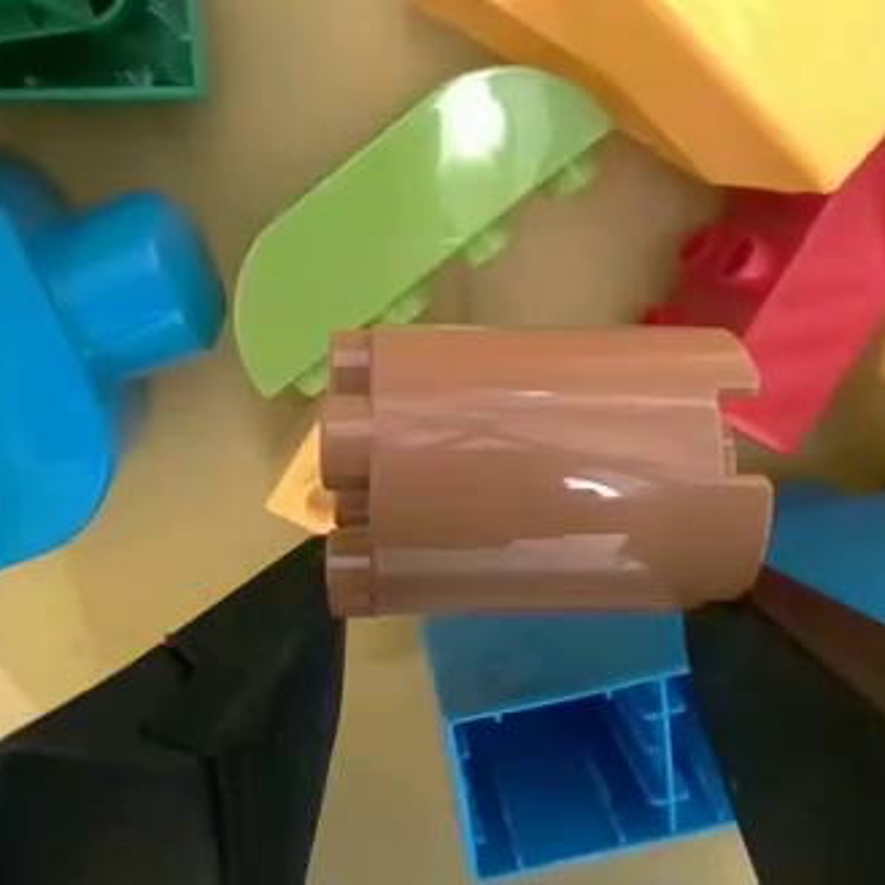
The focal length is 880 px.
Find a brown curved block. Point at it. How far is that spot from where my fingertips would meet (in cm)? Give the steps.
Where the fingertips would meet: pixel (519, 573), depth ≈ 10.9 cm
Brown curved block: pixel (543, 465), depth ≈ 8.3 cm
Ahead = object depth - fingertip depth = 8.3 - 10.9 = -2.6 cm
Right of the fingertips ≈ 0.0 cm
Down from the fingertips ≈ -1.5 cm
Total distance = √(ahead² + right² + down²) = √((-2.6)² + 0.0² + (-1.5)²) = 3.0 cm
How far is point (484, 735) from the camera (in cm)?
15.0
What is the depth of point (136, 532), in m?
0.167
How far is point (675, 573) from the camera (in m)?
0.085
